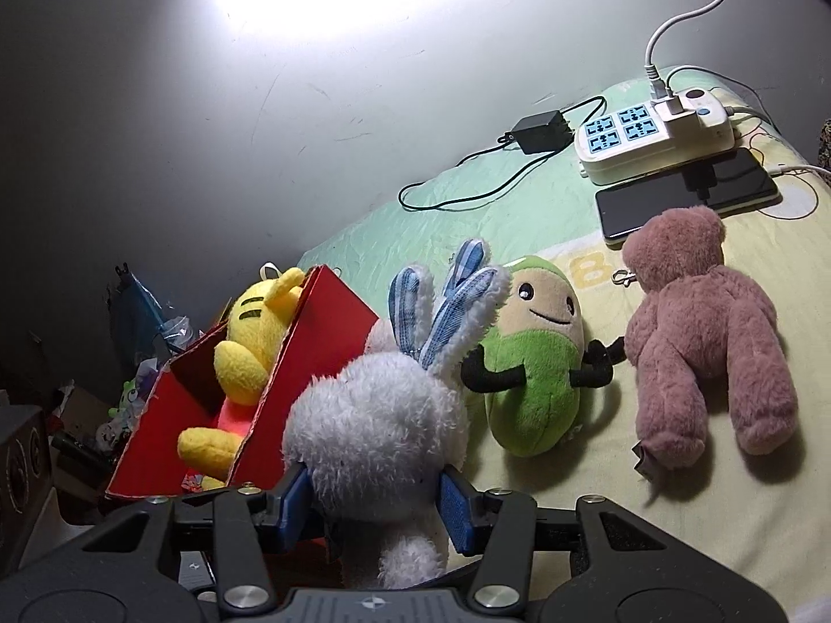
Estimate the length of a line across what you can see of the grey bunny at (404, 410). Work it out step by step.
Real size: about 5.6 cm
Opposite edges: (305, 388), (468, 425)
Apparent size = sqrt((468 - 305)^2 + (425 - 388)^2) = 167 px
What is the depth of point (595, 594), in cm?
5.3
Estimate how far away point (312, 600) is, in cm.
5.5
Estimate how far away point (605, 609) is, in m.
0.049
